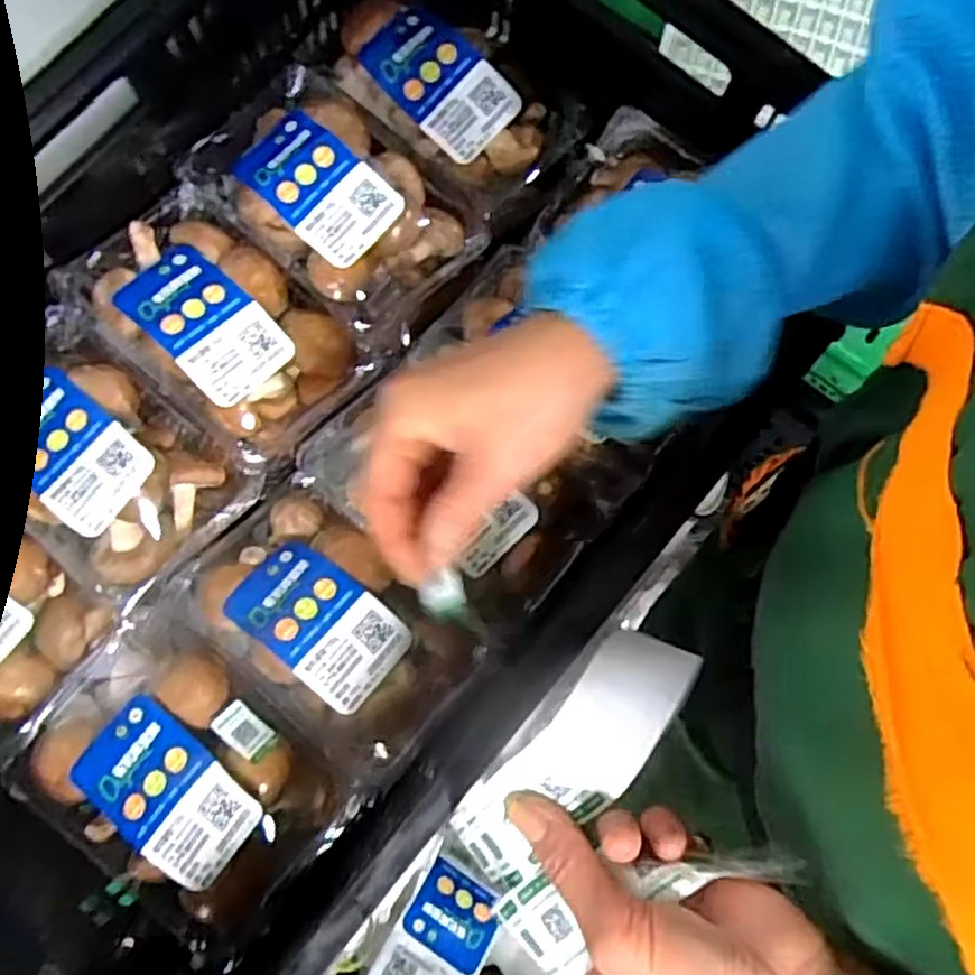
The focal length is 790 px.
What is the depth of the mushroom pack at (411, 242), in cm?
53.0
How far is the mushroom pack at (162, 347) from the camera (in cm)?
51.2
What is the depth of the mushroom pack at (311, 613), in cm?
46.5
